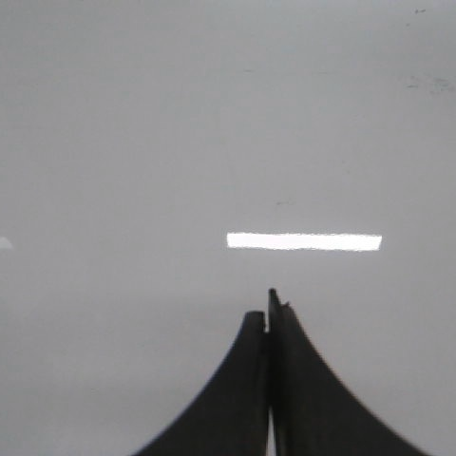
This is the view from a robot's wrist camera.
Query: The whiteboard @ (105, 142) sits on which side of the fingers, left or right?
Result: left
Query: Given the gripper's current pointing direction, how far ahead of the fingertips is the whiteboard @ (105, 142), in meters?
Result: 0.241
